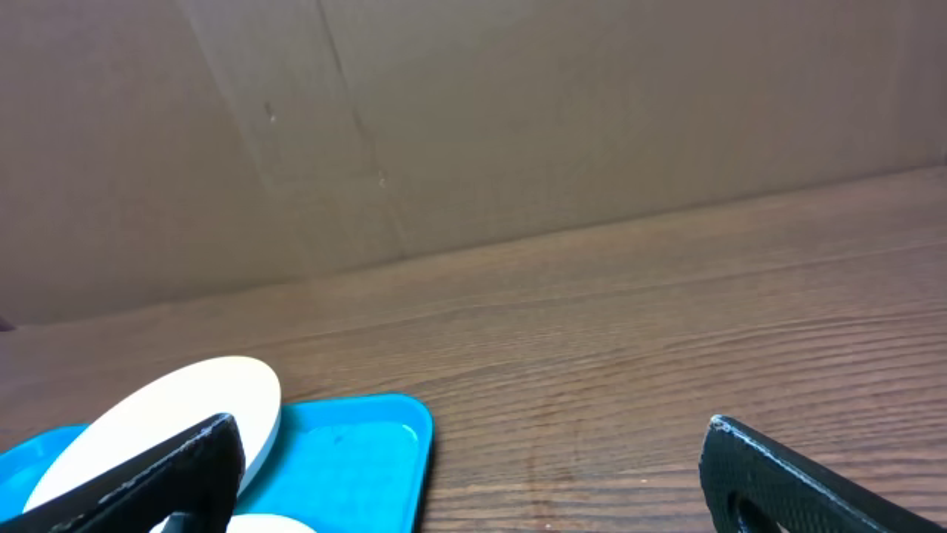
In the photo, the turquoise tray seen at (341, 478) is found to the left of the gripper.
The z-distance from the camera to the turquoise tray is 33 centimeters.
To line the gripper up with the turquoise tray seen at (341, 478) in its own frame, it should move 9 centimeters to the left and 20 centimeters down.
